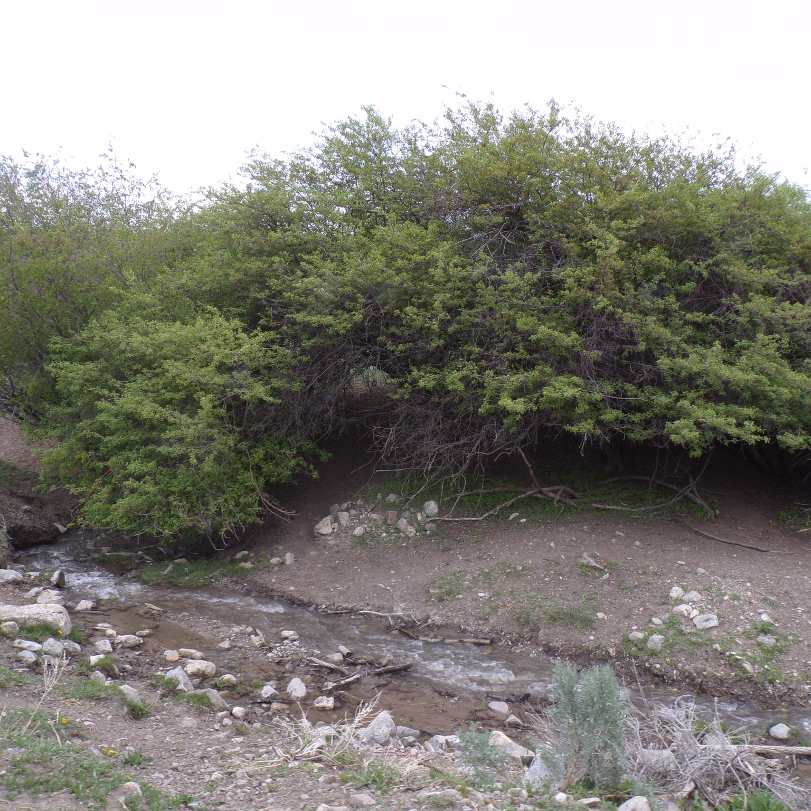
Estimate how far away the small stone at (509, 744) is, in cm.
503.9
